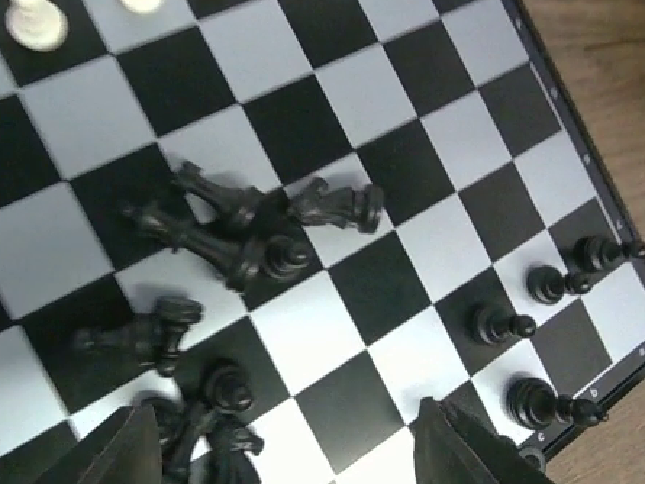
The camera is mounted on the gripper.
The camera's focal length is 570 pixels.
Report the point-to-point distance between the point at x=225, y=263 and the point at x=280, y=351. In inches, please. 1.5
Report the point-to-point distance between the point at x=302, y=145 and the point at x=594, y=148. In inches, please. 5.4
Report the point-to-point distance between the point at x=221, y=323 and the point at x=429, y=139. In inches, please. 4.2
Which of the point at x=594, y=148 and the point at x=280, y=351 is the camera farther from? point at x=594, y=148
